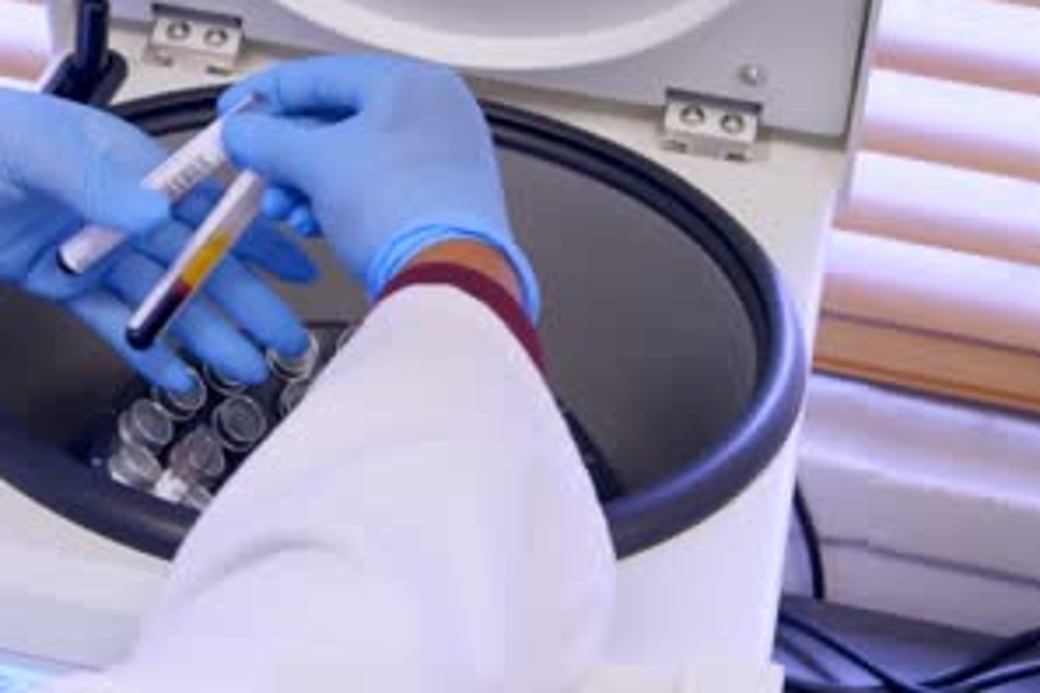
the blue nitrile glove seen at column 43, row 197 ↔ the metal clamp seen at column 712, row 127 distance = 29 cm
longest extent of the metal clamp seen at column 712, row 127 = 4 cm
depth at the blue nitrile glove seen at column 43, row 197 = 132 cm
